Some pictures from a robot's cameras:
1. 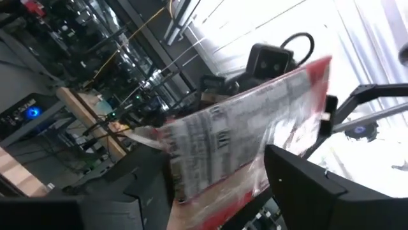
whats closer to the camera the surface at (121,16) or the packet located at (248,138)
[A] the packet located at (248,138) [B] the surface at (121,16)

A

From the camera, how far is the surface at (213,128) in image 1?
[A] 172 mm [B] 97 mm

B

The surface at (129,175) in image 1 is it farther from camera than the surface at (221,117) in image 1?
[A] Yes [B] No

B

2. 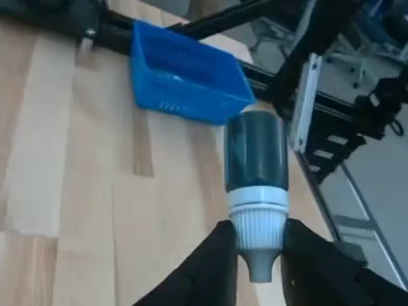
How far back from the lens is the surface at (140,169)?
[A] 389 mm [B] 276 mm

A

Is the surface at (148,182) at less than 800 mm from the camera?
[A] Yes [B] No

A

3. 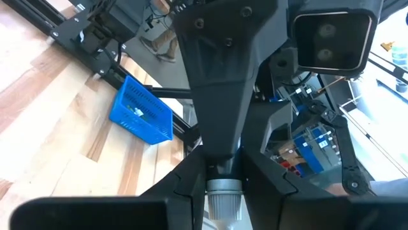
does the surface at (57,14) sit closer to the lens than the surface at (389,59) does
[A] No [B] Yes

B

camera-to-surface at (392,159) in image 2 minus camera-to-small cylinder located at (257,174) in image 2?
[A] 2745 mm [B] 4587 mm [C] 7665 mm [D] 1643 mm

A

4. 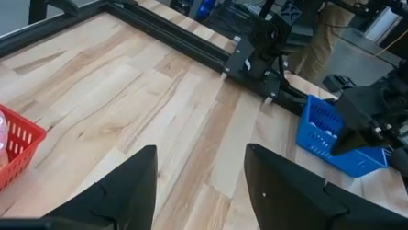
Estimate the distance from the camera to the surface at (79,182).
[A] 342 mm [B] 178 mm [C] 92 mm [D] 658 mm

A

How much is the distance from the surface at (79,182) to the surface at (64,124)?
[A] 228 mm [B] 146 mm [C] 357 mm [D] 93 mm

D

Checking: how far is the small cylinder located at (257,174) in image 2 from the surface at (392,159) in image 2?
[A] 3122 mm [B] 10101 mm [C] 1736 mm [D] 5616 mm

A

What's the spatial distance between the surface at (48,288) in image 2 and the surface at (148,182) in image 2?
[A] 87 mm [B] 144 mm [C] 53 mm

B

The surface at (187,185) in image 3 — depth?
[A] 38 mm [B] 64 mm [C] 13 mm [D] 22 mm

B

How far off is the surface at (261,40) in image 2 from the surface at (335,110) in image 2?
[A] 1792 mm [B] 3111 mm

A

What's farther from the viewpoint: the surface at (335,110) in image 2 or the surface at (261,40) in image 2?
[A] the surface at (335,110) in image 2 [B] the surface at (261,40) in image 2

B

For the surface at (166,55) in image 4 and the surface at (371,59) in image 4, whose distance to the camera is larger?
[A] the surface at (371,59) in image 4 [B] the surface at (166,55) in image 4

A

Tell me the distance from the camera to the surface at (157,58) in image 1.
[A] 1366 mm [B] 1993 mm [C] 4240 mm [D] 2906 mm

C

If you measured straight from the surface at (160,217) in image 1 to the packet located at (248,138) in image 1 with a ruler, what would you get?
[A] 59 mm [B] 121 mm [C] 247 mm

A

